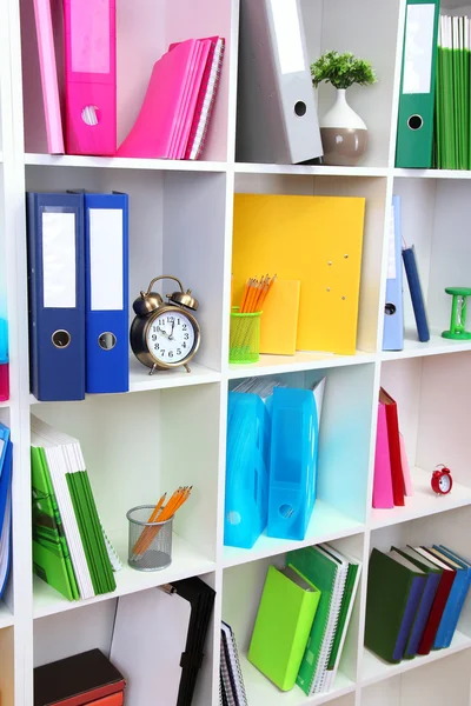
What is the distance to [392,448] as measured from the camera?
1996 mm

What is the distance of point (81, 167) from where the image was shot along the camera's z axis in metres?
1.64

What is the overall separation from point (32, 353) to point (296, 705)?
3.47ft

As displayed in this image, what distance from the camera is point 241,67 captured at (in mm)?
1566

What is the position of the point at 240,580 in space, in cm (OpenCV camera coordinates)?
(1, 56, 204)

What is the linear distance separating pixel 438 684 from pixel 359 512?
2.43 feet

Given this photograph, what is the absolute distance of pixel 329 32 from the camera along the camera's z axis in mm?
1868

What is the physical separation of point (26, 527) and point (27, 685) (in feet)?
0.98

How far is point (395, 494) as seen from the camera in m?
2.01

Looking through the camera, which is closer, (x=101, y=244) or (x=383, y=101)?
(x=101, y=244)

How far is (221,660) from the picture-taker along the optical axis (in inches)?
69.6

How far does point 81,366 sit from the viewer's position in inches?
54.4

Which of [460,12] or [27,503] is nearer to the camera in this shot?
[27,503]

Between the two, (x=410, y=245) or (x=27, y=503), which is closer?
(x=27, y=503)

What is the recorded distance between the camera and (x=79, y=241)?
52.7 inches

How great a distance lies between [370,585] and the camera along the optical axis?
2.14m

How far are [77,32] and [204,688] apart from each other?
1298 mm

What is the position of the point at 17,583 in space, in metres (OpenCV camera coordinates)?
(-0.38, 0.40, 1.45)

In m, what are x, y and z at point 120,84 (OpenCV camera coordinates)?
(-0.23, -0.53, 1.65)

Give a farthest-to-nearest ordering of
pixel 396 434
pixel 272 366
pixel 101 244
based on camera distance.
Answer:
pixel 396 434 > pixel 272 366 > pixel 101 244

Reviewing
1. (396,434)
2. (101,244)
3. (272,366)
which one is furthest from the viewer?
(396,434)

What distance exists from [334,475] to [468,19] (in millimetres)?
1072

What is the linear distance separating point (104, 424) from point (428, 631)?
1002mm
